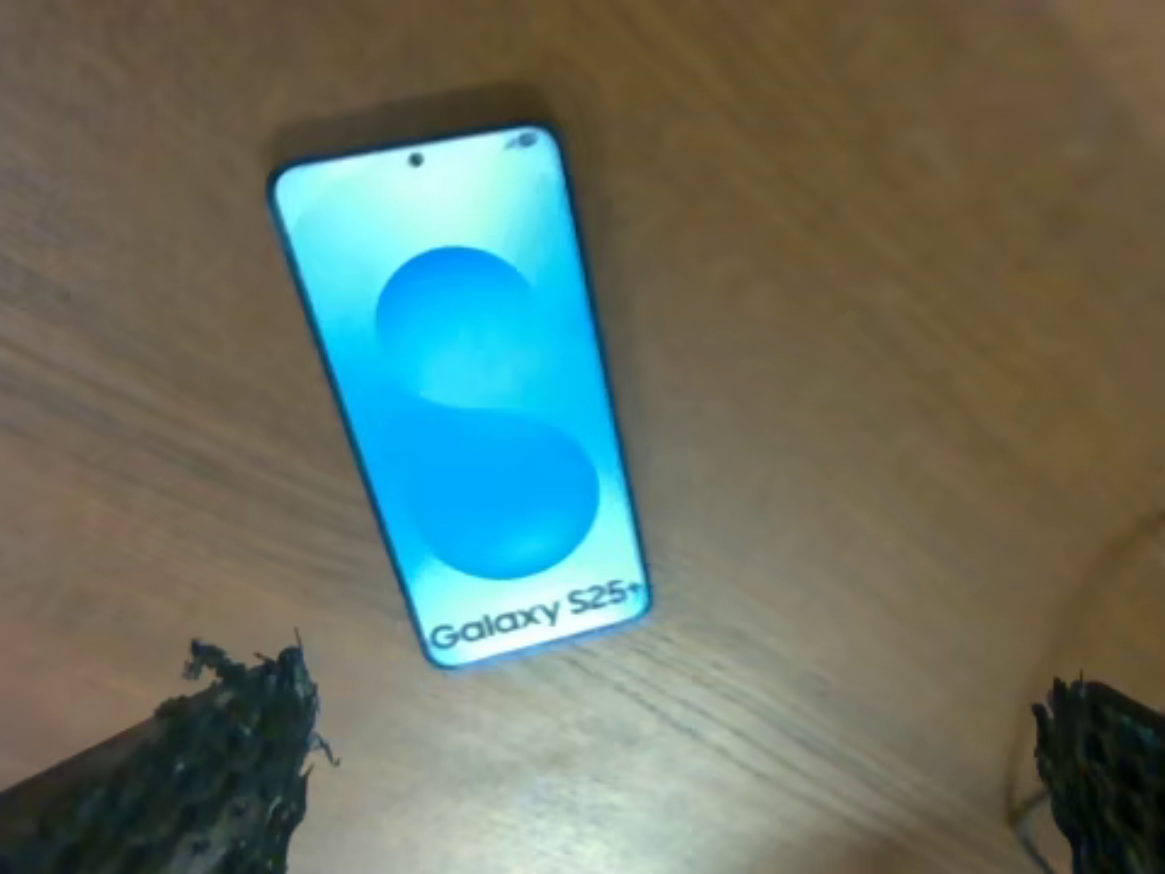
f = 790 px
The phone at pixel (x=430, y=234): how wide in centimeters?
It measures about 7.4cm.
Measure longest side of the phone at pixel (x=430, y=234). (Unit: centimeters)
15.6cm.
